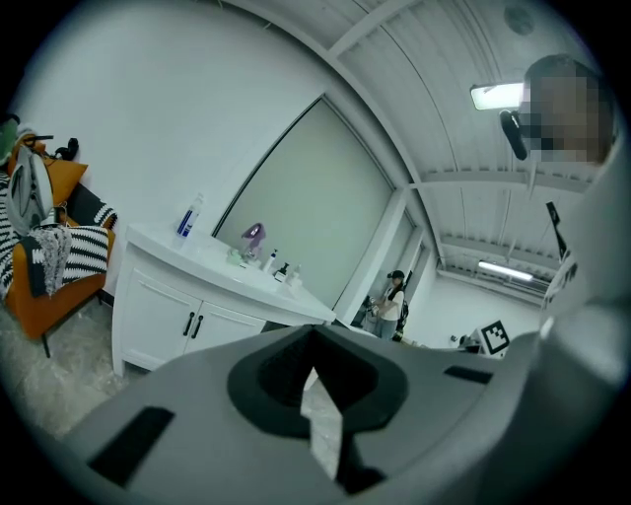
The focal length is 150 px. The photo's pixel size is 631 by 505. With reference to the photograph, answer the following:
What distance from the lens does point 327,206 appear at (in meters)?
1.46

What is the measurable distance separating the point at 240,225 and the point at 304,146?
3.003 feet

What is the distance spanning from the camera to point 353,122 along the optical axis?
1351 millimetres

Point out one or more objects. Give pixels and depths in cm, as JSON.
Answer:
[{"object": "vanity", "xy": [186, 297], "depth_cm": 44.1}]

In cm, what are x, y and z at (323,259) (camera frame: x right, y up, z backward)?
(10.1, -7.3, -158.5)

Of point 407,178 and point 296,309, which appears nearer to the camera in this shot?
point 296,309

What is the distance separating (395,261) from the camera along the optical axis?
243.6 centimetres

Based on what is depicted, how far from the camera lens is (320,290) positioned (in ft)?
5.45

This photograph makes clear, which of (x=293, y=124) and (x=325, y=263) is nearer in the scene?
(x=293, y=124)

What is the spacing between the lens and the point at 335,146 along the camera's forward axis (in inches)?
53.48

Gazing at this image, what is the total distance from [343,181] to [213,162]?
123.4cm

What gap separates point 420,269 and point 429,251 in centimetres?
49.9

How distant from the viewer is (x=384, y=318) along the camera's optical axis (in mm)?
1961

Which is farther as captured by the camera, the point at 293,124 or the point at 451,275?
the point at 451,275

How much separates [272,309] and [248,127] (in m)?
1.16

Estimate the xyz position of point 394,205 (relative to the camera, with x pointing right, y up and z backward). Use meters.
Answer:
(1.143, 0.677, -1.909)

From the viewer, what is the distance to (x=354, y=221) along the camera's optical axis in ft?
5.60

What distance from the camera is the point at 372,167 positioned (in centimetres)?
169.9
